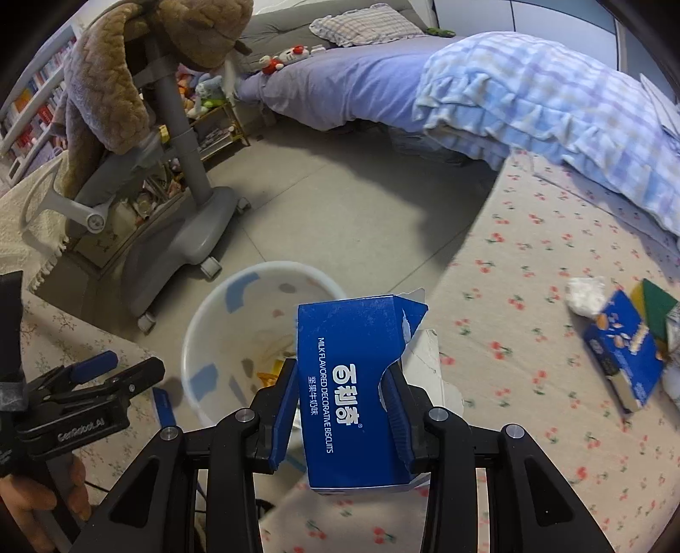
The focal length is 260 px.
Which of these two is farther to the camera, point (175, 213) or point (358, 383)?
point (175, 213)

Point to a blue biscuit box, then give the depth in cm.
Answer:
[353, 396], 10.5 cm

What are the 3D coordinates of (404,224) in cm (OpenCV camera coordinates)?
(16.4, -19.7, 66.1)

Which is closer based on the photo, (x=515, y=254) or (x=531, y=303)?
(x=531, y=303)

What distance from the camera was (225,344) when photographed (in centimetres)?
29.3

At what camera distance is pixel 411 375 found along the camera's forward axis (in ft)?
0.361

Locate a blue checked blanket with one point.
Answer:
[553, 106]

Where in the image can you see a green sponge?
(657, 311)

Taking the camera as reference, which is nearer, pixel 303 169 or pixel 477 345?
pixel 477 345

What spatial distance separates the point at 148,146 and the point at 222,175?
0.736m

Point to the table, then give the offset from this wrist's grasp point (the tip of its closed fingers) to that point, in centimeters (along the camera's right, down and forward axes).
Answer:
[531, 264], offset (17.0, -6.8, 6.1)

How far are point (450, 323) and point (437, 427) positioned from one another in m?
0.130

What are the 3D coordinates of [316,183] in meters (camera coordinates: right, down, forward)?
(-0.090, -0.411, 0.859)

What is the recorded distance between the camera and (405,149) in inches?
31.25

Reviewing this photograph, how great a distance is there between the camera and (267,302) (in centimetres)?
31.3

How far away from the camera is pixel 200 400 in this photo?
0.215m

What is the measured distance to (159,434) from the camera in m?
0.061

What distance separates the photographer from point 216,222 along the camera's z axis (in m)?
0.745

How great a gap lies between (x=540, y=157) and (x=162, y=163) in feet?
3.078

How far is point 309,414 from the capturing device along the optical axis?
104 millimetres

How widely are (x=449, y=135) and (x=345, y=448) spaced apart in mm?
533
